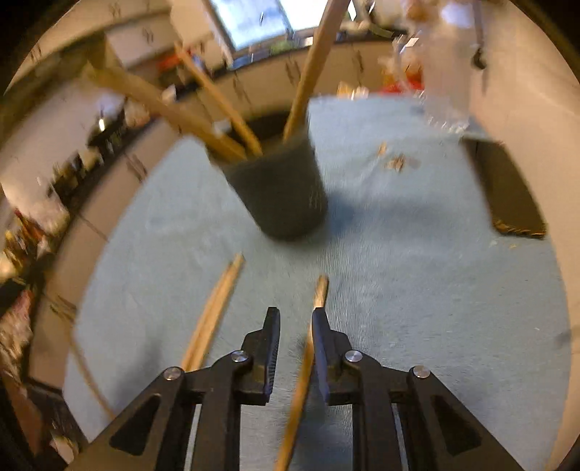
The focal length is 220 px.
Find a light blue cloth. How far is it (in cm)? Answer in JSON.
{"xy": [427, 287], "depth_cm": 13.9}
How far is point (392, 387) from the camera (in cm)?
6.5
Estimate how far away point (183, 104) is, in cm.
107.6
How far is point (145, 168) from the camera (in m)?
0.92
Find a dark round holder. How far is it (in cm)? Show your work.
Pixel: (278, 185)
Opposite edges: (234, 190), (317, 164)
Apparent size = sqrt((317 - 234)^2 + (190 - 164)^2) = 87 px
Physical size ≈ 6.0 cm
Depth = focal length * physical size / apparent size = 220 * 6.0 / 87 = 15.2 cm
